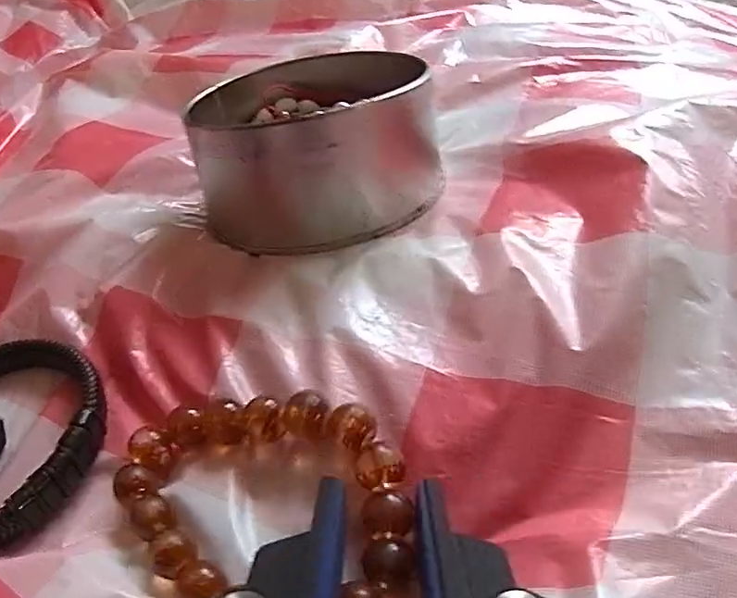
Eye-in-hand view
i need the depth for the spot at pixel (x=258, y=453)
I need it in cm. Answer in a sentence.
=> The camera is 13.5 cm from the spot at pixel (x=258, y=453).
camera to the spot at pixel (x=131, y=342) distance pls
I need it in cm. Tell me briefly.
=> Somewhere near 16.8 cm.
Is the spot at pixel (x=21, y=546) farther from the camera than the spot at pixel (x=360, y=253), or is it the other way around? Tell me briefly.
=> The spot at pixel (x=360, y=253), I'd say.
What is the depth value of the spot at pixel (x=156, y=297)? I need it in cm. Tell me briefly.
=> 18.1 cm, roughly.
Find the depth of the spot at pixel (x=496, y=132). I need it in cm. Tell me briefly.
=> Roughly 23.5 cm.
